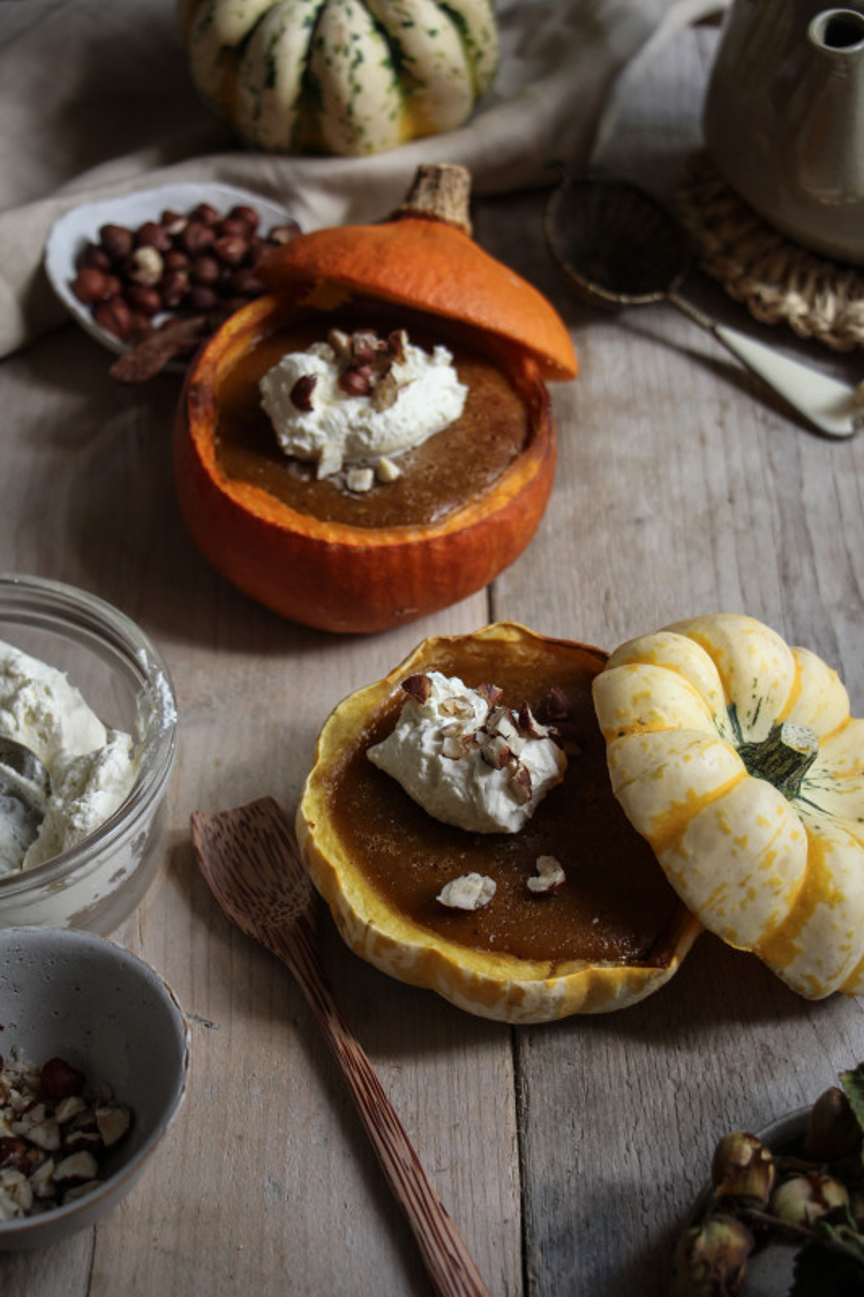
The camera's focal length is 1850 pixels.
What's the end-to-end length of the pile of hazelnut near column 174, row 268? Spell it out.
one hundred three millimetres
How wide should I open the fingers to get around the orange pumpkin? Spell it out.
one hundred forty-six millimetres
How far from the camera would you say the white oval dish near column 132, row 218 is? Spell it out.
eight hundred forty-four millimetres
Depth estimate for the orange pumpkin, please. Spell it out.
six hundred ninety-eight millimetres
